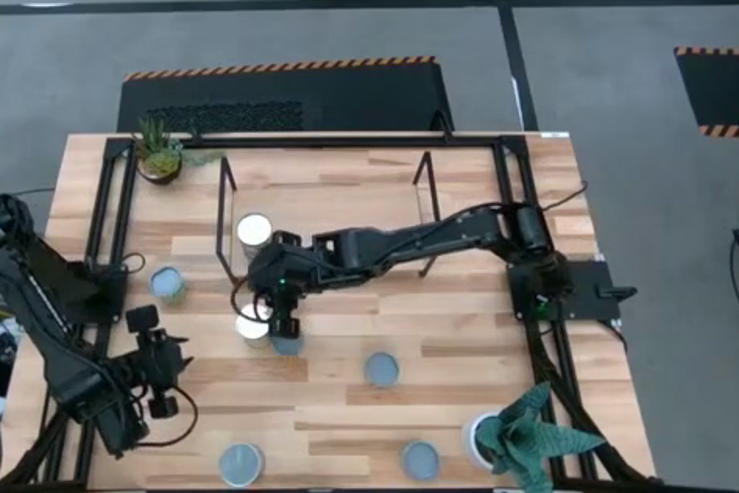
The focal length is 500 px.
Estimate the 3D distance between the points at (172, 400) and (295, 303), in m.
0.252
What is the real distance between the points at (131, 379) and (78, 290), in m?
0.217
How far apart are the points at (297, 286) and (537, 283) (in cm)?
44.8
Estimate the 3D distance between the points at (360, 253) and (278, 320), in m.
0.192
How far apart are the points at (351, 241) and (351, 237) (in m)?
0.005
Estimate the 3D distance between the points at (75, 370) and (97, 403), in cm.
7.0
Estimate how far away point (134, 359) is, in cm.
77.2
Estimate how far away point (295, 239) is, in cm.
87.0
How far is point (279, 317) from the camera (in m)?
0.794
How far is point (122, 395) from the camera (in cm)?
70.6
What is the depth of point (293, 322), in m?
0.810
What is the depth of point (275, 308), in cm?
82.6
